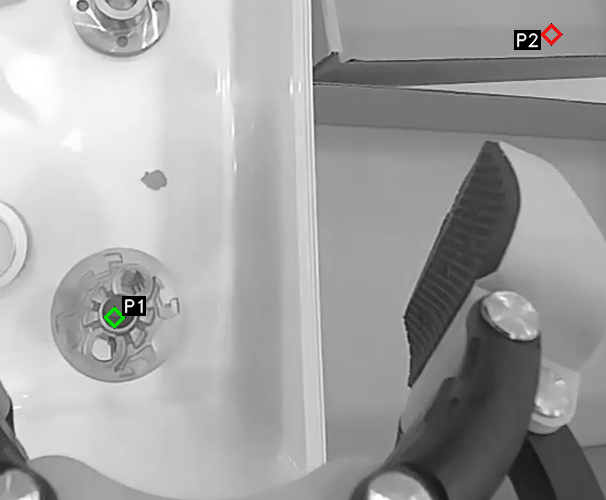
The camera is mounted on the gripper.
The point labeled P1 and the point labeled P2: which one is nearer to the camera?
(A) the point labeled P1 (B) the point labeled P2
(A)
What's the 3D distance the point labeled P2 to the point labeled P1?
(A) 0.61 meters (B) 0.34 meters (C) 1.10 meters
(B)
